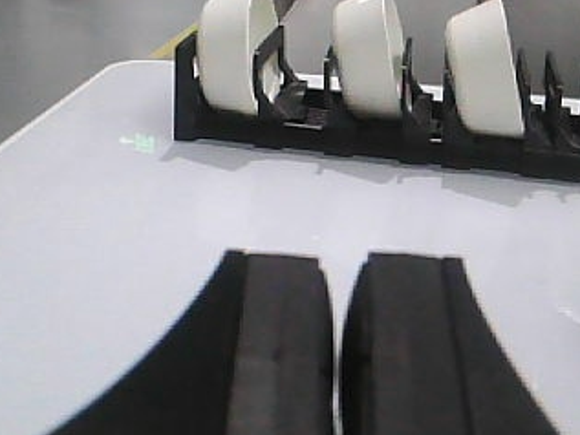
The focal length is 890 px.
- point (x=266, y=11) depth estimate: 29.8 in
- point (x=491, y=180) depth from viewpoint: 27.0 in
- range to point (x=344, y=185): 26.1 in
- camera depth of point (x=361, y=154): 27.9 in
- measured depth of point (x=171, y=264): 21.5 in
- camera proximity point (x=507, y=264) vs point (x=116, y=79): Point (x=507, y=264)
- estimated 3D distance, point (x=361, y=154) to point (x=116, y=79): 11.3 in
